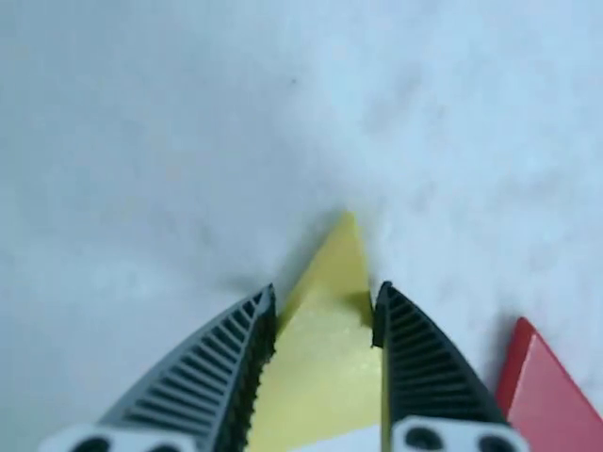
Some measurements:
The yellow triangle at <330, 349> lies at roughly 124 mm from the camera.
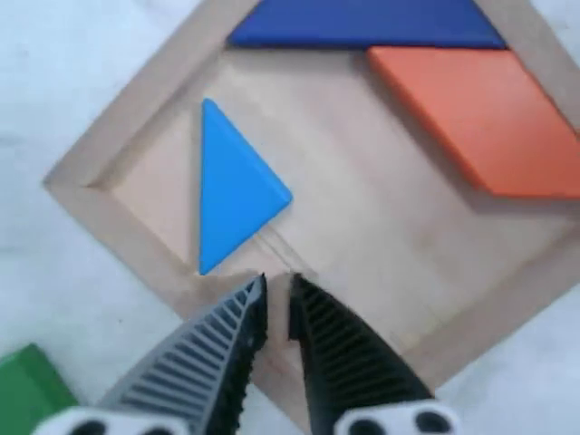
The light blue triangle at <235, 186> lies at roughly 111 mm from the camera.
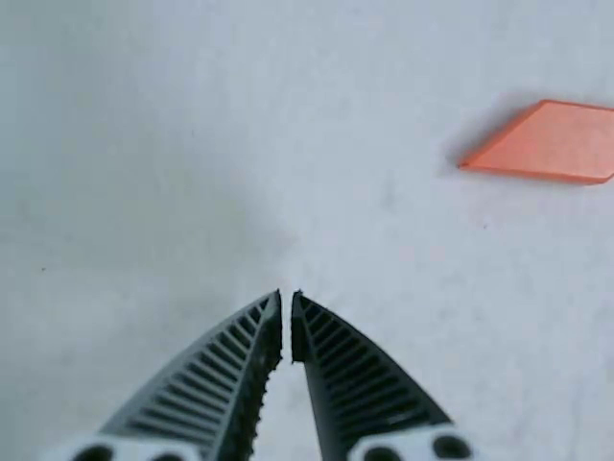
The desk at <145, 144> lies at roughly 140 mm from the camera.
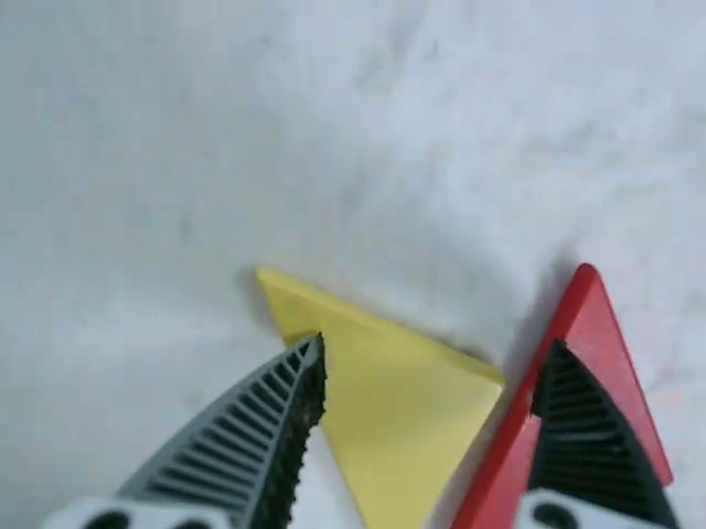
The yellow triangle at <407, 440> lies at roughly 129 mm from the camera.
